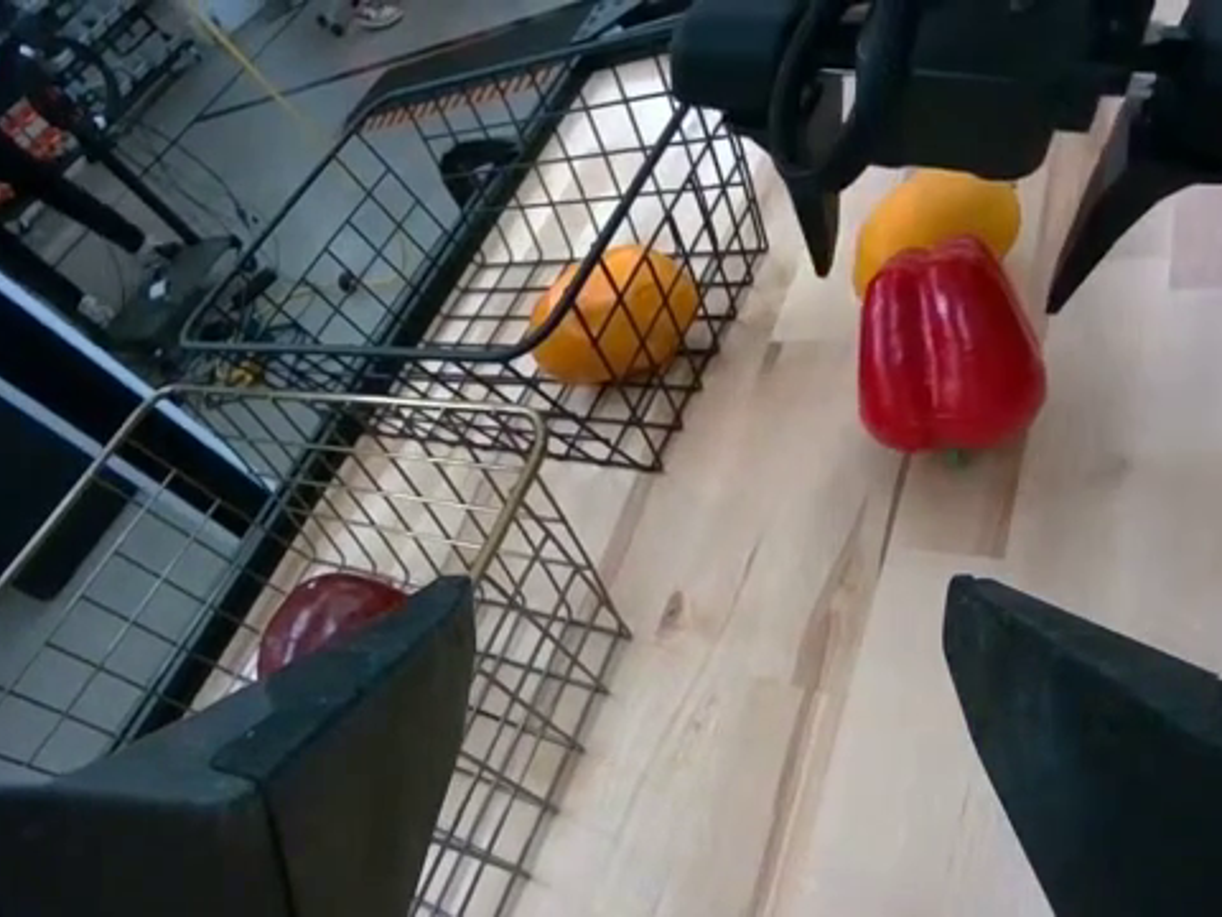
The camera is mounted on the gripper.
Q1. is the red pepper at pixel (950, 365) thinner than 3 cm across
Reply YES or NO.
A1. NO

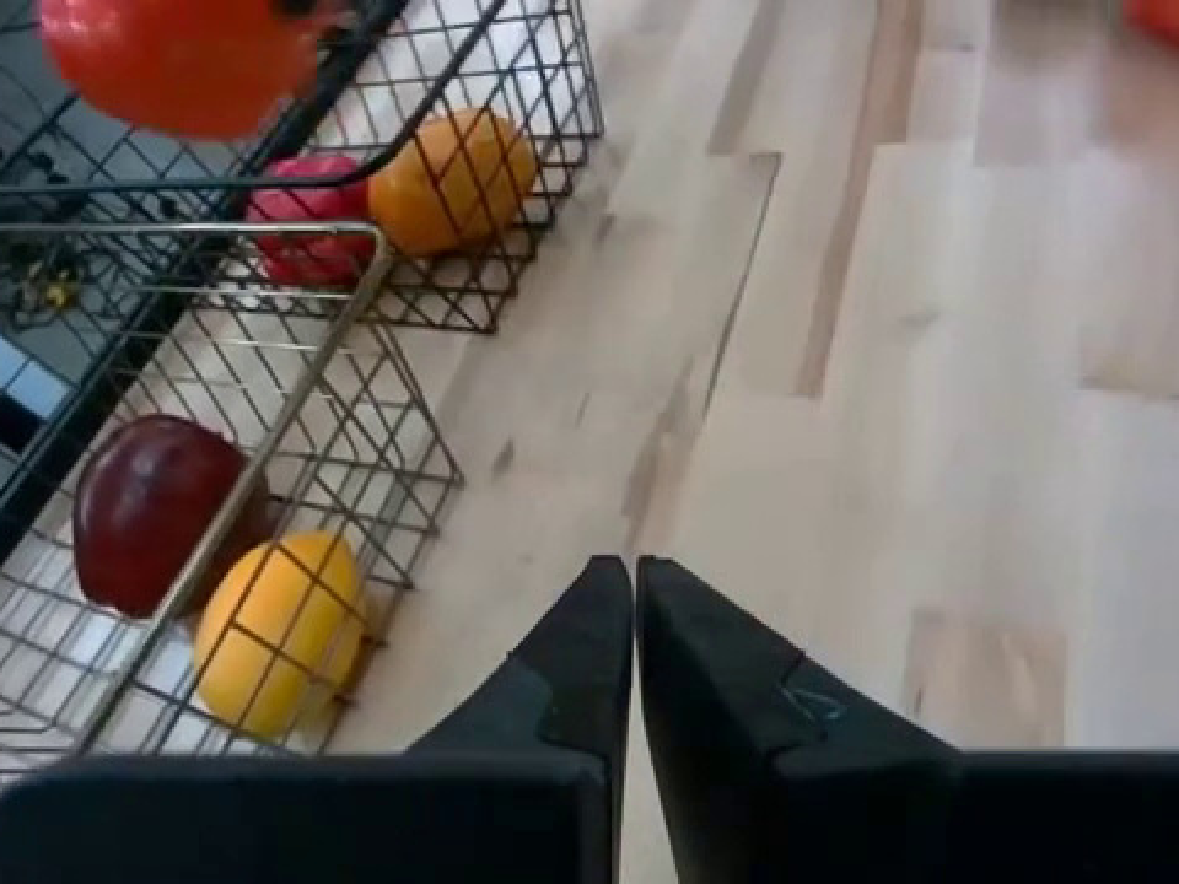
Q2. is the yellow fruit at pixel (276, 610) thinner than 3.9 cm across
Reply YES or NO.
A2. NO

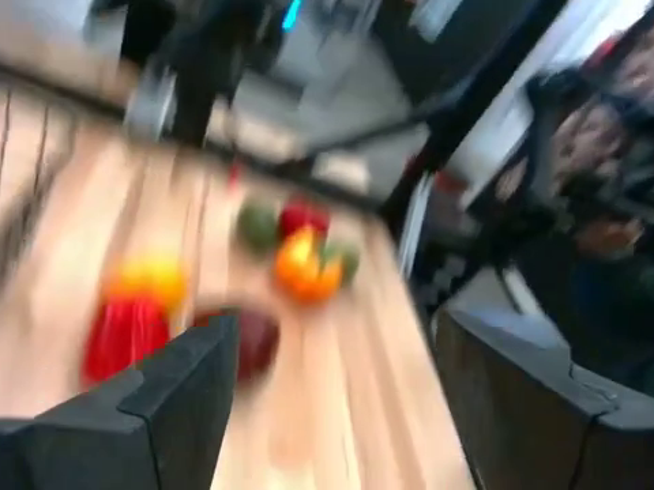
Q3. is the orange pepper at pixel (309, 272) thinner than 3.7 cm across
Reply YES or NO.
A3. NO

